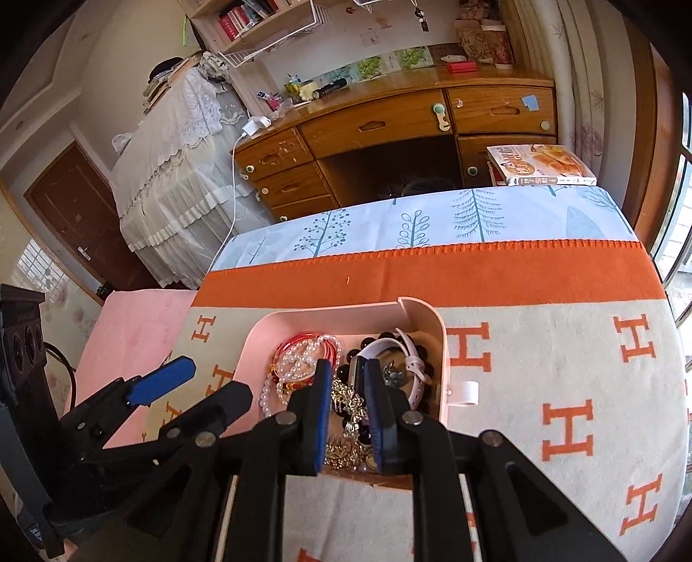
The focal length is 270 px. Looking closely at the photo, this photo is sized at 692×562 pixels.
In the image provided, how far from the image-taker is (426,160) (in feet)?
3.094

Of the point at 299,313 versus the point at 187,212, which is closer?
the point at 299,313

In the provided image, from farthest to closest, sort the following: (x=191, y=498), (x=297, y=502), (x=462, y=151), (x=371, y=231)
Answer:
1. (x=462, y=151)
2. (x=371, y=231)
3. (x=297, y=502)
4. (x=191, y=498)

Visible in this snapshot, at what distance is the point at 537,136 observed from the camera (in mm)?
518

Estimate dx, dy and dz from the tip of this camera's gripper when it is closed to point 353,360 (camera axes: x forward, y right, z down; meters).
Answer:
(0.073, 0.004, 0.012)

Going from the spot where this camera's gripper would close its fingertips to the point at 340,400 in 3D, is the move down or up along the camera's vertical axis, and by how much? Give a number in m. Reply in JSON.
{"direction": "down", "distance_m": 0.040}

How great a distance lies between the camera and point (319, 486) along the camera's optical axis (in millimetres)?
173

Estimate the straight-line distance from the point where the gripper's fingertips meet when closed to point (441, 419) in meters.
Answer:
0.061

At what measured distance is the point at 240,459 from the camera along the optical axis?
63 millimetres

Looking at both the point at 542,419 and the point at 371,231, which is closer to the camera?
the point at 542,419

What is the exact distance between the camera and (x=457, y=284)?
9.17 inches

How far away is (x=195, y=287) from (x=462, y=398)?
1926 millimetres

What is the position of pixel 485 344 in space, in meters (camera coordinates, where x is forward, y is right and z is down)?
(0.190, 0.111, 0.037)

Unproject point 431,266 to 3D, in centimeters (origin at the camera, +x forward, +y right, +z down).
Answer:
(25.6, 8.5, -3.1)

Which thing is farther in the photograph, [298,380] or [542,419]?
[298,380]

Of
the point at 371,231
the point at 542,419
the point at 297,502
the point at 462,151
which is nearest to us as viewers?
the point at 542,419

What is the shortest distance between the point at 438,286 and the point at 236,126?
48.28 inches

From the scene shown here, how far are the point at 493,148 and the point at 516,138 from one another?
17.4cm

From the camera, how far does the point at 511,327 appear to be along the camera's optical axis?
18.8cm

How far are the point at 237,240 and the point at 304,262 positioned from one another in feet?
0.723

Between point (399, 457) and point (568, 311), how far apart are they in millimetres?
205

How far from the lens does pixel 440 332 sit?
170 mm

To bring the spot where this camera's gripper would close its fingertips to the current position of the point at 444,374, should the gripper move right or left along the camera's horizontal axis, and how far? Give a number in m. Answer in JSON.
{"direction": "right", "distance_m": 0.056}

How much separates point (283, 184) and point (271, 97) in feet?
1.678

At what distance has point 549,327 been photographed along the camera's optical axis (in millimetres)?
171

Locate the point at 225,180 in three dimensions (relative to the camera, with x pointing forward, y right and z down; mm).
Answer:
(1014, -542, -525)

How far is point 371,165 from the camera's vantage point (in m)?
1.105
